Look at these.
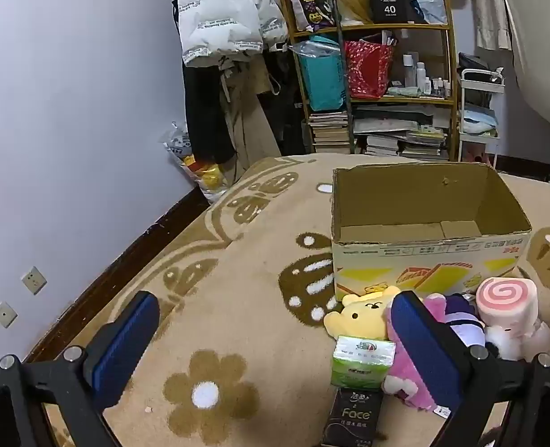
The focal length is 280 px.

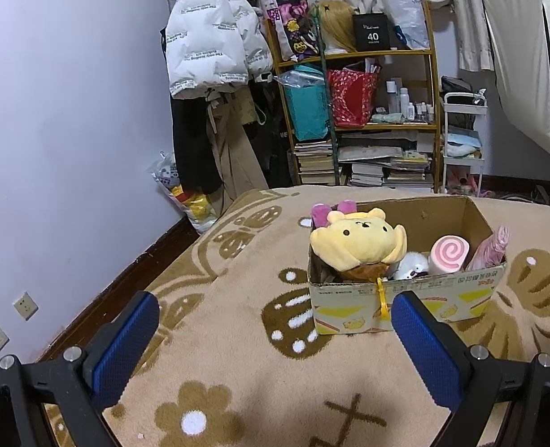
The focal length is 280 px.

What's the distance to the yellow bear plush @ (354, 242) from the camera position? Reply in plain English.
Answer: The distance between the lens and the yellow bear plush @ (354, 242) is 11 in.
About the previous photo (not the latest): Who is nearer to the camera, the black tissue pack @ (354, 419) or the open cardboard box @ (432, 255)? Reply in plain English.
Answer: Of the black tissue pack @ (354, 419) and the open cardboard box @ (432, 255), the one in front from the camera's view is the black tissue pack.
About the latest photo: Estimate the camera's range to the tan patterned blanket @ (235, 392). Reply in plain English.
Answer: Relative to the camera, the tan patterned blanket @ (235, 392) sits at a depth of 12 in.
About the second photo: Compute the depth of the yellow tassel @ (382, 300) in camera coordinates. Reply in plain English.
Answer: The yellow tassel @ (382, 300) has a depth from the camera of 10 in.
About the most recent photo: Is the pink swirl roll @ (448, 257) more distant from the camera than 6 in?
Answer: Yep.
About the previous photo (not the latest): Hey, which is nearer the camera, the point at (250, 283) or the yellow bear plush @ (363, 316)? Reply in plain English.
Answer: Weighing the point at (250, 283) against the yellow bear plush @ (363, 316) for camera distance, the nearer is the yellow bear plush @ (363, 316).
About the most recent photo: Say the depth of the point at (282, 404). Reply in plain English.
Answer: The camera depth at the point at (282, 404) is 11 in.
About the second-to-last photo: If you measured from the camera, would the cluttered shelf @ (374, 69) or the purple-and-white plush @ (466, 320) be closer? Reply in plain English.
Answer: The nearer to the camera, of the cluttered shelf @ (374, 69) and the purple-and-white plush @ (466, 320), is the purple-and-white plush.
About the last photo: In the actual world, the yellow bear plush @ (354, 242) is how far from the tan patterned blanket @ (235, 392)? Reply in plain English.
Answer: In the real scene, the yellow bear plush @ (354, 242) and the tan patterned blanket @ (235, 392) are separated by 9 in, point to point.
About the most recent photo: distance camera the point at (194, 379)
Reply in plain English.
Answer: The distance between the lens and the point at (194, 379) is 12 in.
